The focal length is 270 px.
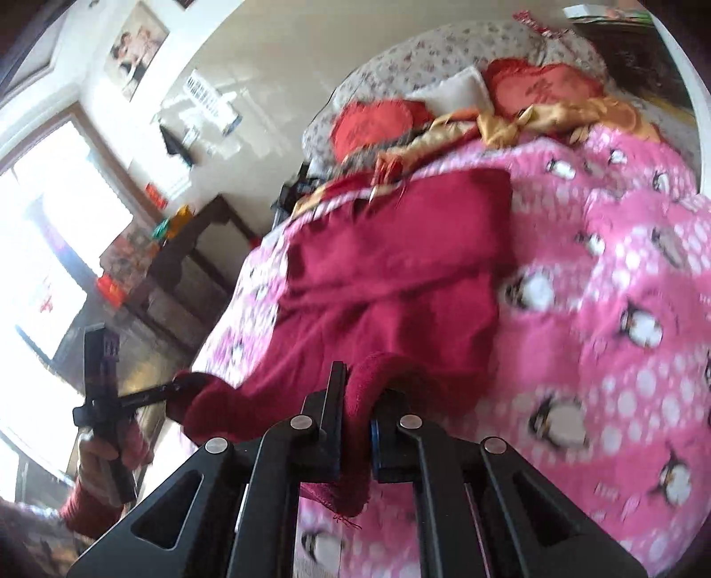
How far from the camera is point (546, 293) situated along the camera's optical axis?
215 mm

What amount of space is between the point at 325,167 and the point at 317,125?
199 millimetres

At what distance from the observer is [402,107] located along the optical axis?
663mm

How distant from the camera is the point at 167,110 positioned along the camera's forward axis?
1.220 meters

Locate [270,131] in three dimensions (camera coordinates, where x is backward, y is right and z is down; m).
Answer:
(-1.331, -0.504, -0.980)

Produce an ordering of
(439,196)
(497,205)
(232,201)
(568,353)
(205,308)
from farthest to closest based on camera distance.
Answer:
(205,308)
(232,201)
(439,196)
(497,205)
(568,353)

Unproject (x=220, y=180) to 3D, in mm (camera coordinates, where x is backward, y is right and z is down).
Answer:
(-1657, -972, -845)

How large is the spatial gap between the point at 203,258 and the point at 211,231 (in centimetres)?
41.8

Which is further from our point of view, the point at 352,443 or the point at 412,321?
the point at 412,321

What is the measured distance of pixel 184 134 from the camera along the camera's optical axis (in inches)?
54.01

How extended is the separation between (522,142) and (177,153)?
80.63 inches

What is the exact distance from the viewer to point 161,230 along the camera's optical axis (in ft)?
5.246

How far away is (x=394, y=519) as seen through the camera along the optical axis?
161 mm

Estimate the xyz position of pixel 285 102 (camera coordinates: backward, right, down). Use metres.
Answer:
(-1.175, -0.387, -1.072)

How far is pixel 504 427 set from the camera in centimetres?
17.0

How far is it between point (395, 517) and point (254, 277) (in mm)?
604

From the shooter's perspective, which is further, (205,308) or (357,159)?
(205,308)

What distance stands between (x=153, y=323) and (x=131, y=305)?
0.255 m

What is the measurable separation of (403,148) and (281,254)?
33.4 centimetres

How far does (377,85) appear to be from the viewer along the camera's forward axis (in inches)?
31.04

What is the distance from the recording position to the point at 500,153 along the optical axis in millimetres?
340

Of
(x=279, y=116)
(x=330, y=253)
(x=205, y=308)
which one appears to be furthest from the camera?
(x=205, y=308)
